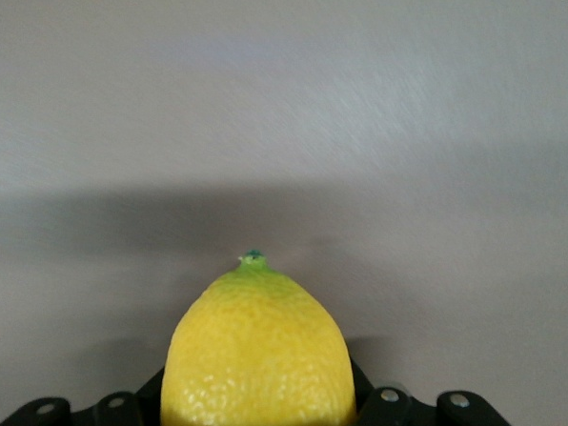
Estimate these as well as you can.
<question>What's the distance to the surface at (123, 272) from the camera position? A rough figure will do.</question>
<answer>Roughly 16 cm.</answer>
<question>Tell me the distance from the viewpoint to the surface at (71, 145). A rough figure will do.</question>
<answer>Roughly 16 cm.</answer>
<question>Let me know the depth of the surface at (313, 402). A rough figure will do.</question>
<answer>9 cm from the camera.</answer>
<question>distance the surface at (123, 272) and the surface at (492, 18)
A rough figure will do.</question>
<answer>It's about 19 cm.</answer>
<question>the depth at the surface at (376, 31)? A rough figure will do.</question>
<answer>The camera is 15 cm from the surface at (376, 31).</answer>
<question>How long would a straight line from the surface at (431, 161) to the surface at (0, 250) be? A rough figure will do.</question>
<answer>Approximately 19 cm.</answer>
